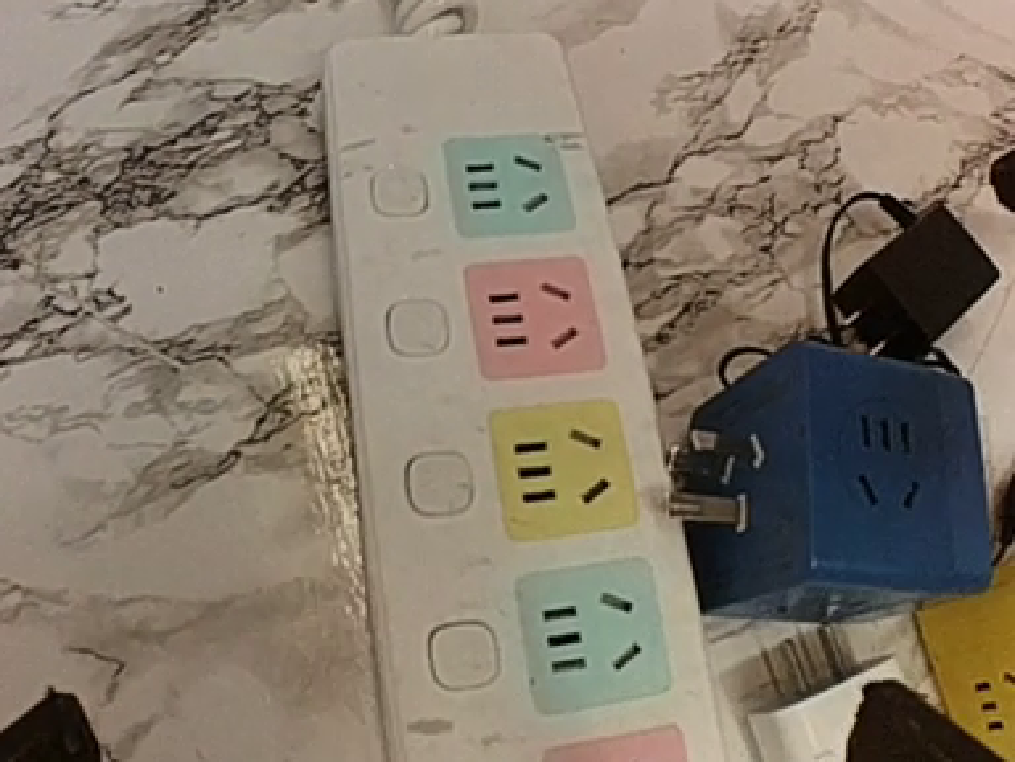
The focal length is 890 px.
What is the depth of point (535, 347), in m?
0.231
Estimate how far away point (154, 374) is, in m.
0.246
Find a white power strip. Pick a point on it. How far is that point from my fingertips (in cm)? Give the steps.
Where the fingertips would meet: at (474, 751), depth ≈ 9.3 cm
White power strip: at (551, 720), depth ≈ 18.7 cm
Forward = object depth − fingertip depth = 18.7 − 9.3 = 9.4 cm
Right of the fingertips ≈ 1.8 cm
Down from the fingertips ≈ 4.5 cm
Distance = √(forward² + right² + down²) = √(9.4² + 1.8² + 4.5²) = 10.6 cm
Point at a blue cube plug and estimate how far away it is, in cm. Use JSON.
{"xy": [847, 456], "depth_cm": 19.0}
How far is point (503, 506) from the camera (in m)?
0.210
